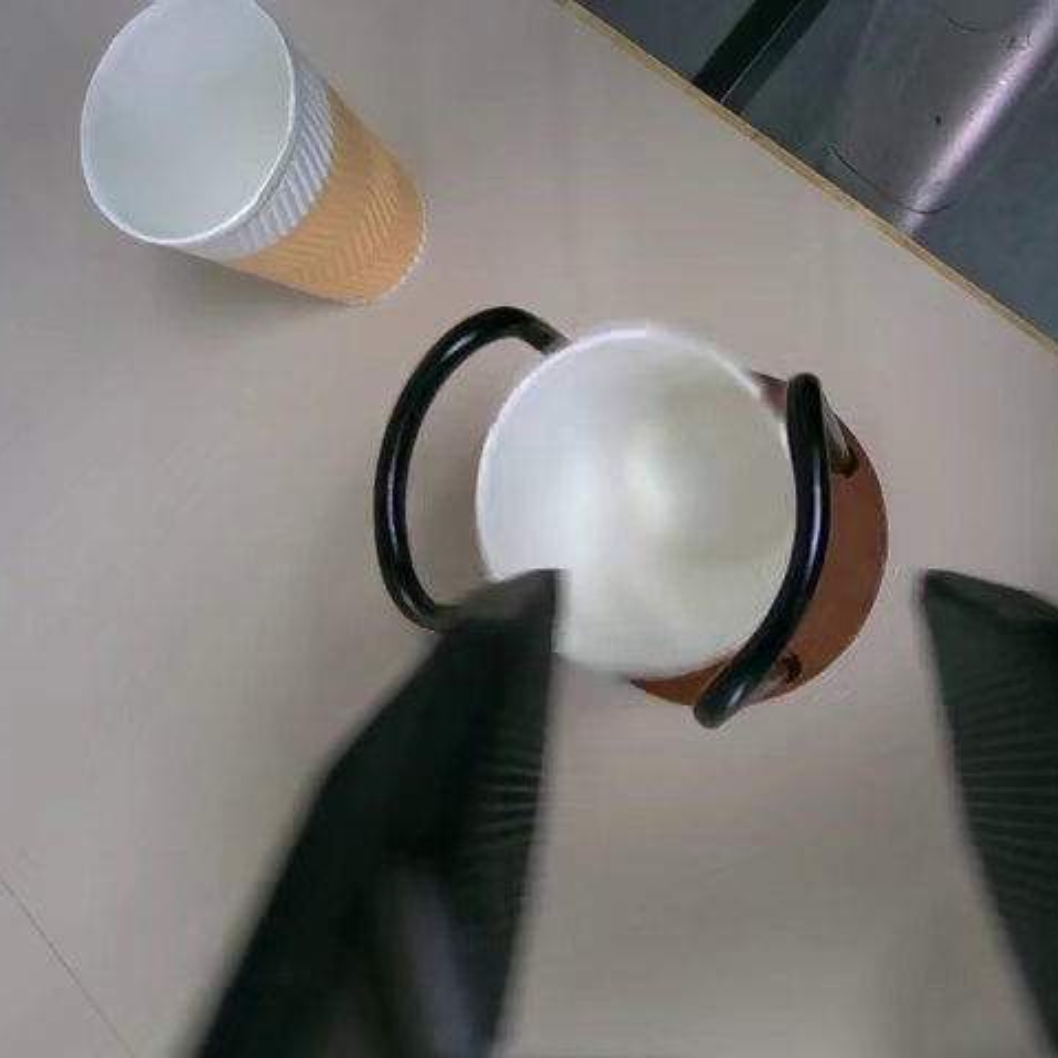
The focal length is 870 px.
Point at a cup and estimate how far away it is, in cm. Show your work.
Pixel: (221, 153)
Endpoints: (225, 264), (292, 47)
Span in the image = sqrt((292 - 225)^2 + (264 - 47)^2) = 227 px
True span ≈ 6.1 cm
Depth = focal length * true span / span in the image = 870 * 6.1 / 227 = 23.4 cm
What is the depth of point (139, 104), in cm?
24.3
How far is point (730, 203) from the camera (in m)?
0.286
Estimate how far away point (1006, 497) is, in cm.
26.1
